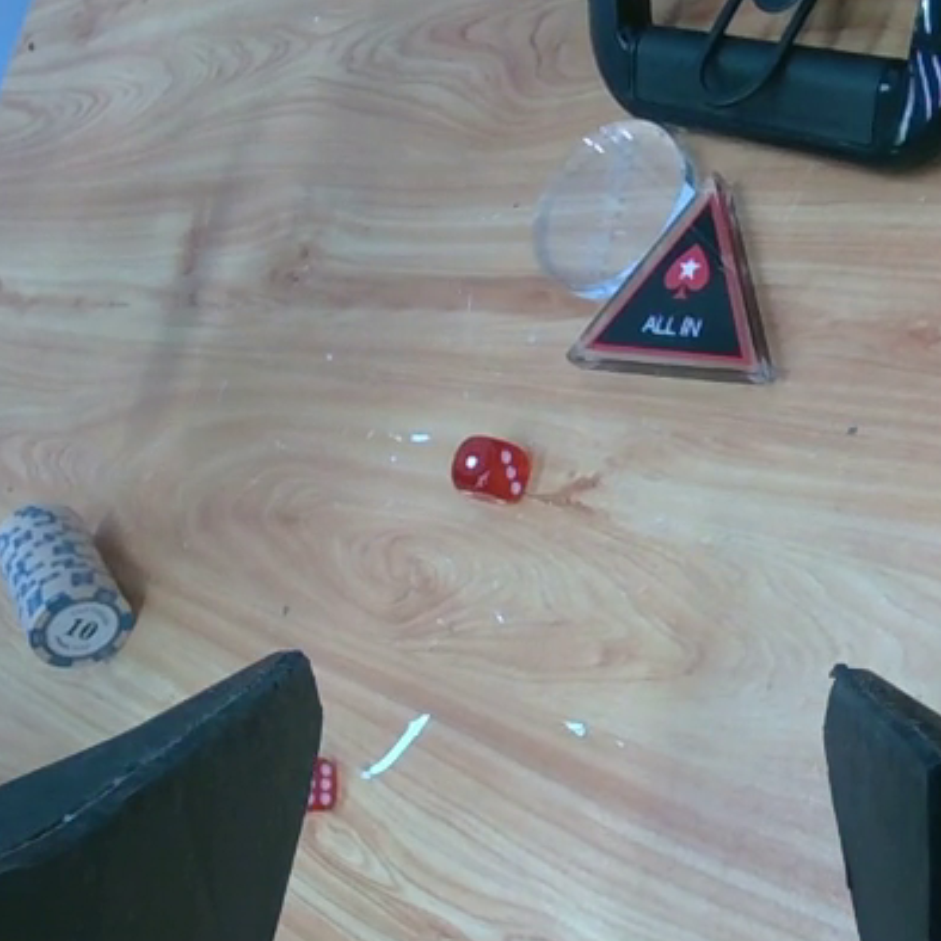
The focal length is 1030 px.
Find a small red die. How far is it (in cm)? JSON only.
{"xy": [488, 466], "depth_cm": 31.3}
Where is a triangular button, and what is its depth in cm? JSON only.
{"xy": [679, 321], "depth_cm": 29.5}
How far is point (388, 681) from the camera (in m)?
0.34
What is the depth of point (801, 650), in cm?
25.7
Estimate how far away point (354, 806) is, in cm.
33.4
